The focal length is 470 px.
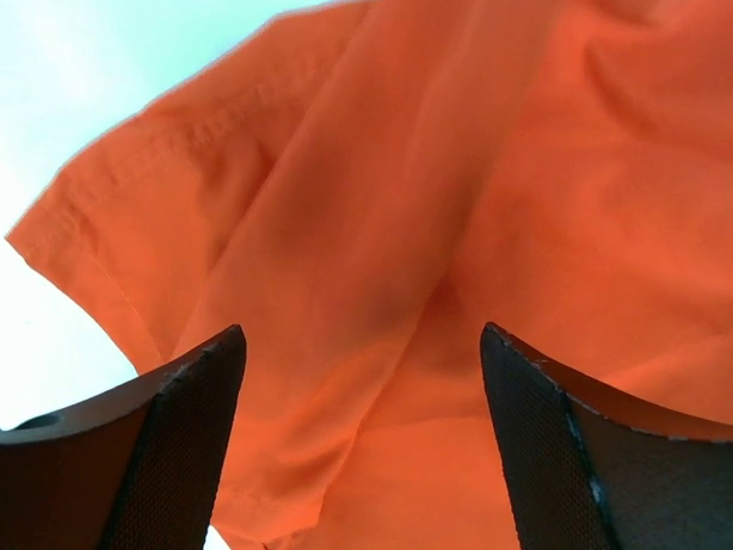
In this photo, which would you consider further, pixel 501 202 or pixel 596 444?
pixel 501 202

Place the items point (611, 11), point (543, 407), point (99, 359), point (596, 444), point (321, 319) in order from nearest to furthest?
point (596, 444)
point (543, 407)
point (611, 11)
point (321, 319)
point (99, 359)

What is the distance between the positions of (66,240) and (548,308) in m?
0.198

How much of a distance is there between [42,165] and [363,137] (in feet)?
0.532

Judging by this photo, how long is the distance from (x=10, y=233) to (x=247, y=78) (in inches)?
4.70

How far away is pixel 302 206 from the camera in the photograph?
0.174 metres

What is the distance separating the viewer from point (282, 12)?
0.175 m

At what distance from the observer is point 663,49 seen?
141mm

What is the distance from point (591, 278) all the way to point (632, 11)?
84 mm

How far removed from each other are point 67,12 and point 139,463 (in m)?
0.204

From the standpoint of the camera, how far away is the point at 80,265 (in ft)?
0.667

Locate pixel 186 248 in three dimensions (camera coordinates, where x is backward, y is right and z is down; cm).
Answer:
(-20.0, -7.7, -1.1)

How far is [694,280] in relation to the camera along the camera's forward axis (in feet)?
0.504

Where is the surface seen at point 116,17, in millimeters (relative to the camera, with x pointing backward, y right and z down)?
(-191, -103, -106)

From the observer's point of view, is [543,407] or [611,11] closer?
[543,407]

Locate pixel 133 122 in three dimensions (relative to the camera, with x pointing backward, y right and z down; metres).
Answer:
(-0.191, -0.096, -0.063)

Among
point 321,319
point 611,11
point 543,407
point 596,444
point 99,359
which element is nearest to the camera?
point 596,444

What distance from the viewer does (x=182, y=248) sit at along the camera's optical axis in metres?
0.201

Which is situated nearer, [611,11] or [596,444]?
[596,444]

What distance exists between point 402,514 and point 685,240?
0.527ft

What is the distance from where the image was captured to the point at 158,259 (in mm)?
206

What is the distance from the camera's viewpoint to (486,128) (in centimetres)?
15.5

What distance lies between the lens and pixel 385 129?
6.40 inches
